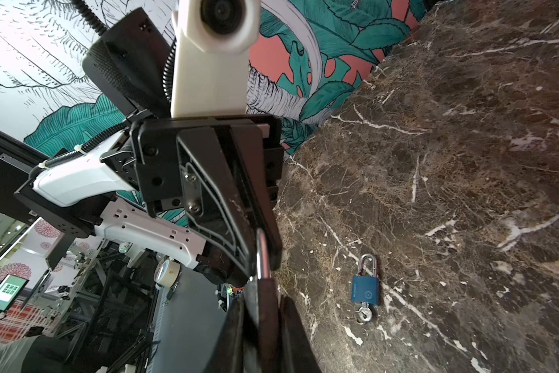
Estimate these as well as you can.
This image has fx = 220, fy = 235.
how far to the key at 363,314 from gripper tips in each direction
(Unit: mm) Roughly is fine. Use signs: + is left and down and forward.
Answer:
-152, +213, +140
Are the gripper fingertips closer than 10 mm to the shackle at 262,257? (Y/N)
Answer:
N
